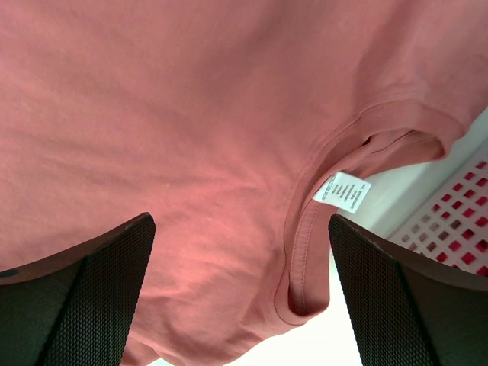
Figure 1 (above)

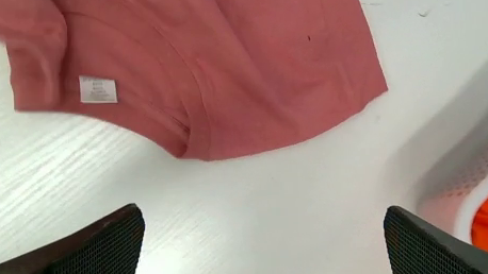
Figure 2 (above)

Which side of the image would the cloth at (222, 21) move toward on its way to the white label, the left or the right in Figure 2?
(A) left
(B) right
A
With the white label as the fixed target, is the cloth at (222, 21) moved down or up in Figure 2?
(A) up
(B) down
B
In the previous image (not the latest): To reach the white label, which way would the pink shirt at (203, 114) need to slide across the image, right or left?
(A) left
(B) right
B
